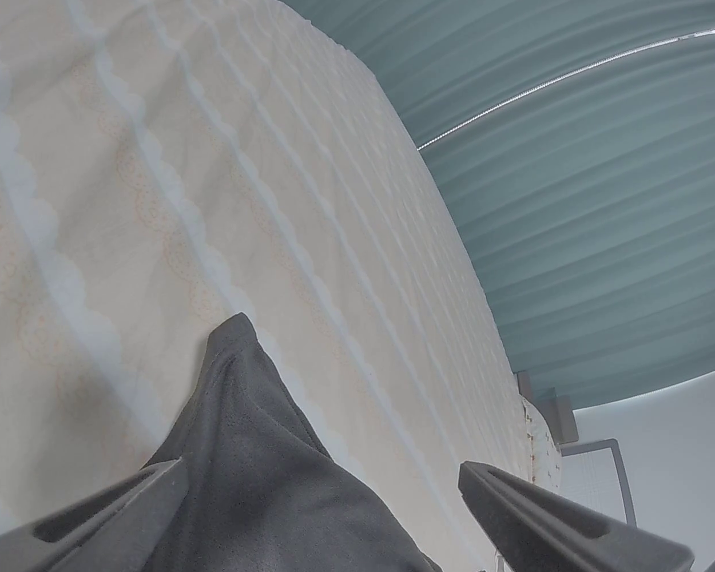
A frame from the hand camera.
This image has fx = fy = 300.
Prompt: So how far is pixel (535, 436) from pixel (385, 459), in millimetres? A rough figure will do. Digits only.
Response: 1244

Prompt: Judging from the image, how far is pixel (126, 340) from pixel (513, 501), in millimetres? A rough figure will do. Digits only.
Response: 150

Prompt: What distance separates pixel (385, 459) from the camera, in millimetres? A rough figure will do. Digits only.
Response: 227

Prompt: Which is farther from the spot the photo was taken from, pixel (126, 340) or pixel (535, 436)?
Response: pixel (535, 436)

